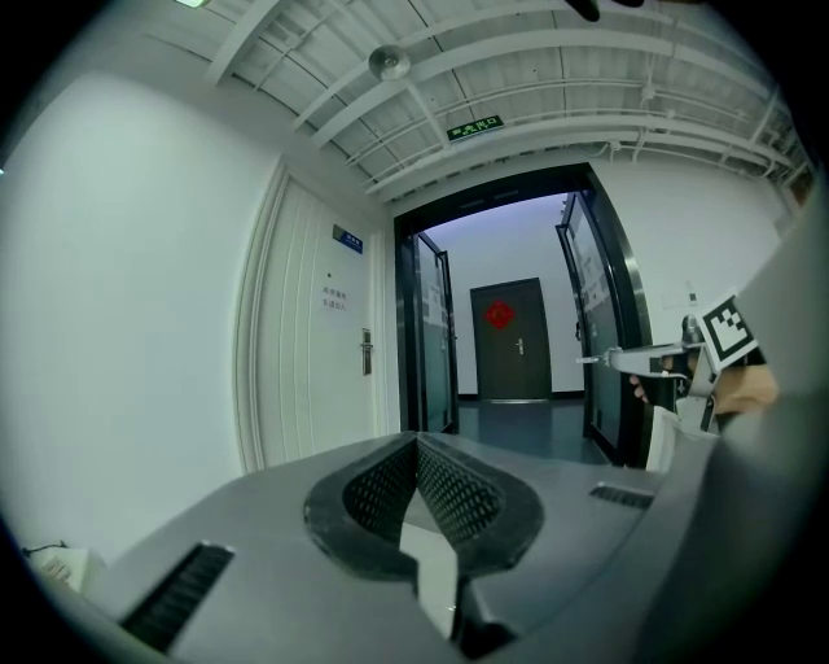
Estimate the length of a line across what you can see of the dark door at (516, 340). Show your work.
Real span ~ 143.3 cm
Endpoints: (475, 344), (548, 338)
Apparent span = sqrt((548 - 475)**2 + (344 - 338)**2) = 73 px
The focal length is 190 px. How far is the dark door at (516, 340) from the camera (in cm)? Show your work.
Distance = focal length * real span / apparent span = 190 * 143.3 / 73 = 373.0 cm
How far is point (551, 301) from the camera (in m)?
3.305
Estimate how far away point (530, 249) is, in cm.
356.1
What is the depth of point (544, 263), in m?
3.412
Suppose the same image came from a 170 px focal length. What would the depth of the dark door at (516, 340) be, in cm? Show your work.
Distance = focal length * real span / apparent span = 170 * 143.3 / 73 = 333.7 cm
